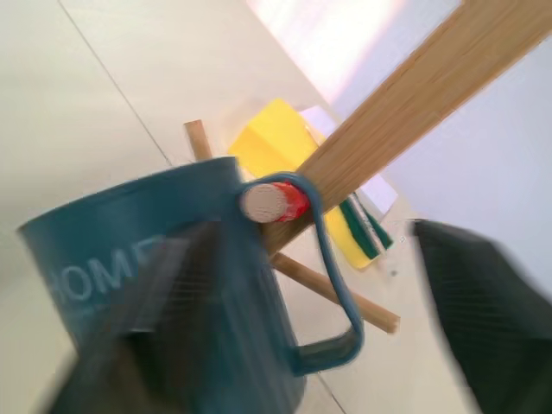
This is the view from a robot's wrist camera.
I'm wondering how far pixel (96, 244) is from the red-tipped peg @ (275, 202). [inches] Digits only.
2.1
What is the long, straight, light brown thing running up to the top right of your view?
It is a wooden bar, seemingly part of a wooden stand.
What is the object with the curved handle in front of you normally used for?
It is normally used for holding drinks.
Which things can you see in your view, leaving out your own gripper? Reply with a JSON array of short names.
["dark teal mug", "wooden stand with a red-tipped peg", "yellow, green and white item"]
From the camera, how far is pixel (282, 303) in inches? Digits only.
5.3
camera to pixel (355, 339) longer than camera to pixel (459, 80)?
yes
